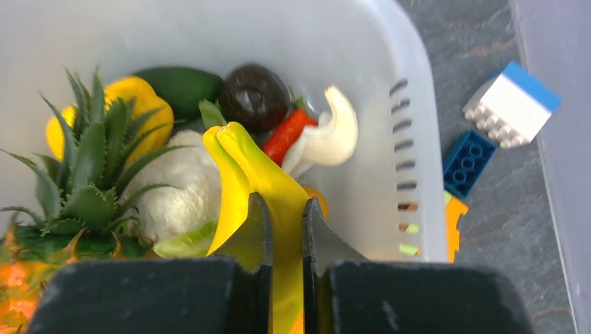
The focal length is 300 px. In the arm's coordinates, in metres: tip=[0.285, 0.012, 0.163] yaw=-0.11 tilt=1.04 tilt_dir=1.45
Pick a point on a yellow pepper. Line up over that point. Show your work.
Yellow pepper: pixel (128, 88)
Going straight down, the gripper lands at: (288, 208)
Error right in the picture ~ -0.116 m
Error up in the picture ~ 0.083 m
Picture right, in the arm's axes = (cos(yaw), sin(yaw)) = (cos(-0.11), sin(-0.11)) = (0.994, -0.110)
Picture up, in the arm's axes = (-sin(yaw), cos(yaw)) = (0.110, 0.994)
Move = error right * picture right + error up * picture up = -0.116 * (0.994, -0.110) + 0.083 * (0.110, 0.994) = (-0.106, 0.095) m
Target = tip + move = (0.285, 0.012) + (-0.106, 0.095) = (0.179, 0.107) m
Distance to move = sqrt((-0.106)**2 + 0.095**2) = 0.142 m
Lined up before moving (within 0.02 m)? 0.142 >= 0.02, so no
